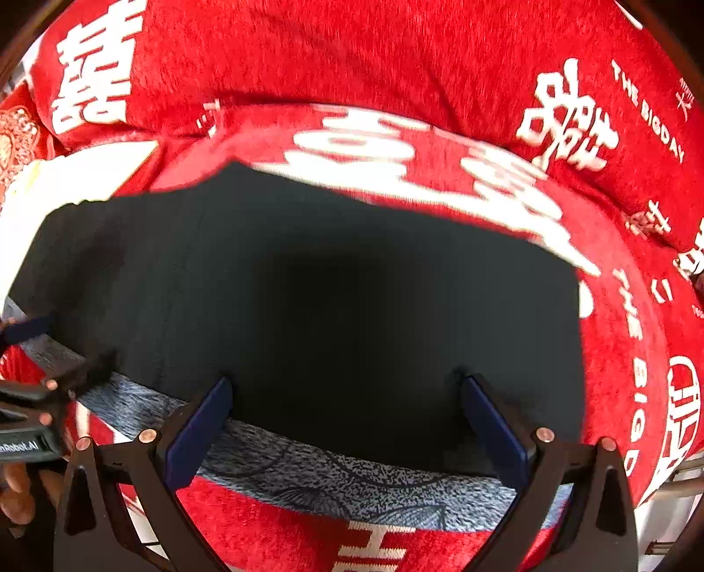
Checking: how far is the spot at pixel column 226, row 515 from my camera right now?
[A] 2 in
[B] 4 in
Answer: [B]
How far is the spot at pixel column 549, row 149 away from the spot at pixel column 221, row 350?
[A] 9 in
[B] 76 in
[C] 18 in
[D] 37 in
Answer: [C]
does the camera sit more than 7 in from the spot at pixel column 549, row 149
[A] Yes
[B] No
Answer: [A]
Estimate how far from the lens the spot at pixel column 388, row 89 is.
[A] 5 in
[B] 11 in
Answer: [B]
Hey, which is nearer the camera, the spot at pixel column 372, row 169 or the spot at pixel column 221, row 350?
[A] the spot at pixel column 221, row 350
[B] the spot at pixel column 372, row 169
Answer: [A]
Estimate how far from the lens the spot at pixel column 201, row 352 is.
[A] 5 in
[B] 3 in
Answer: [A]
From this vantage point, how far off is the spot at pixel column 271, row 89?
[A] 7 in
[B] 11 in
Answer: [B]
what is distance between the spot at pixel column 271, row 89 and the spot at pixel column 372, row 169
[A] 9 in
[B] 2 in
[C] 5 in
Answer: [A]
